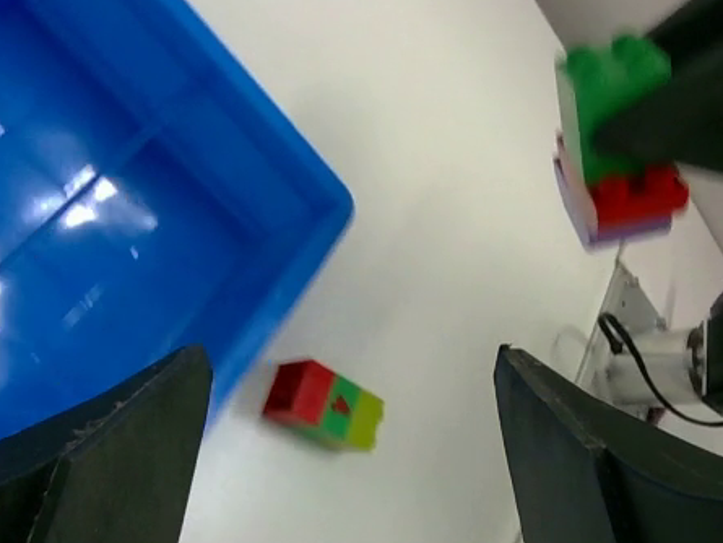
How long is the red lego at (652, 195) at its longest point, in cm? Maybe 3.2 cm.
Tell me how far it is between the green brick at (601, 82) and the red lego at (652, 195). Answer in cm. Approximately 4.4 cm.
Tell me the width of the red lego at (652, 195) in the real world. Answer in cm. Around 1.6 cm across.
